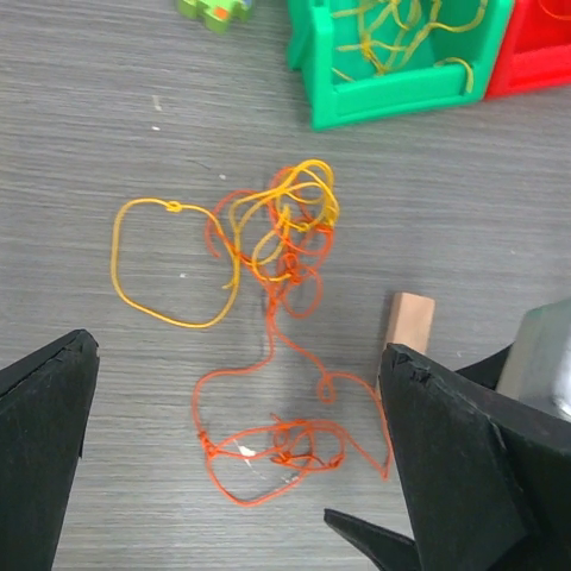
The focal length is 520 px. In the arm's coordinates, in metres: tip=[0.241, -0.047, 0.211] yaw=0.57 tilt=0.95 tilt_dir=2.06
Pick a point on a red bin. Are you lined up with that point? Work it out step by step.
Red bin: pixel (560, 54)
Going straight down, the gripper lands at: (206, 335)
Gap right in the picture: about 0.230 m
Gap up in the picture: about 0.187 m
Picture right, in the arm's axes = (cos(yaw), sin(yaw)) = (cos(0.57), sin(0.57)) = (0.842, 0.540)
Picture up, in the arm's axes = (-sin(yaw), cos(yaw)) = (-0.540, 0.842)
Move = gap right * picture right + gap up * picture up = 0.230 * (0.842, 0.540) + 0.187 * (-0.540, 0.842) = (0.093, 0.282) m
Goal = tip + move = (0.241, -0.047) + (0.093, 0.282) = (0.334, 0.235) m
Distance to move = sqrt(0.093^2 + 0.282^2) = 0.297 m
Lined up (within 0.02 m)? 0.297 >= 0.02, so no
